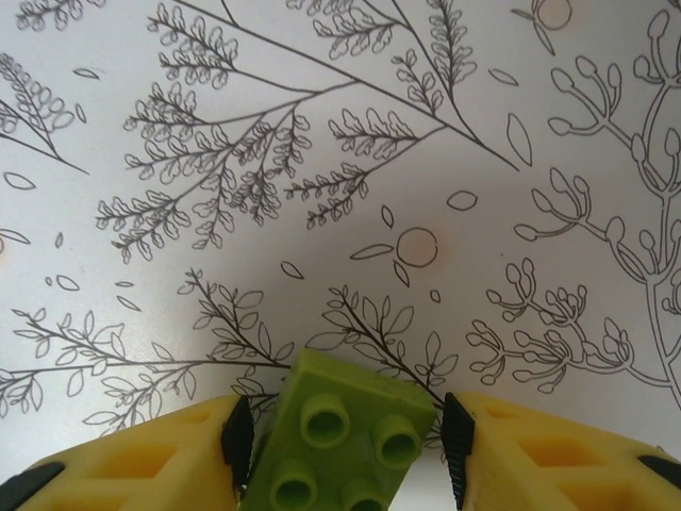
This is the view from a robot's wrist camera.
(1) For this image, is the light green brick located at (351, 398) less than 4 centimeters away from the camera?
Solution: no
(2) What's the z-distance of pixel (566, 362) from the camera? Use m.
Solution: 0.096 meters
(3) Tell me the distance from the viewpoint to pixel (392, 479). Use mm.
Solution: 89 millimeters
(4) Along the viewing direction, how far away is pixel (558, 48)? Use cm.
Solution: 8.4 centimeters
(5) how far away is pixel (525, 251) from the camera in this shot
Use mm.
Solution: 91 millimeters
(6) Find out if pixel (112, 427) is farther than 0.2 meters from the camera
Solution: no
